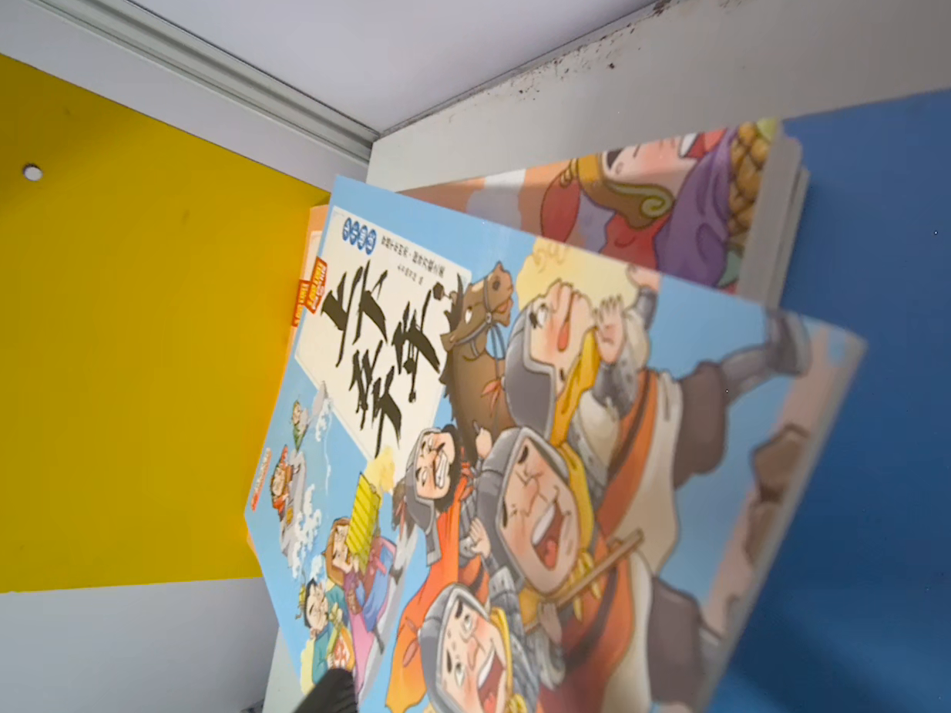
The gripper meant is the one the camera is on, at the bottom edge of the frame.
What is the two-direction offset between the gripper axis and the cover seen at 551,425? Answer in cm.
Right 1.1 cm, up 4.1 cm

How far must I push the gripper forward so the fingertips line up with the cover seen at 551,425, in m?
0.022 m

